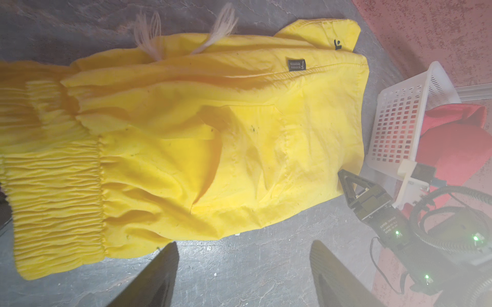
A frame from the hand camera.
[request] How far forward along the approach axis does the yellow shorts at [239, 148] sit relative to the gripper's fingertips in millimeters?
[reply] 126 mm
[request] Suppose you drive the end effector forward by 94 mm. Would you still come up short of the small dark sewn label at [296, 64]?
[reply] yes
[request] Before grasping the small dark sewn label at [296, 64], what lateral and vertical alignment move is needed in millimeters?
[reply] right: 84 mm, then up: 81 mm
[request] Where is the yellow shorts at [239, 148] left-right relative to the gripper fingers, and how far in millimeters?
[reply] left: 3 mm
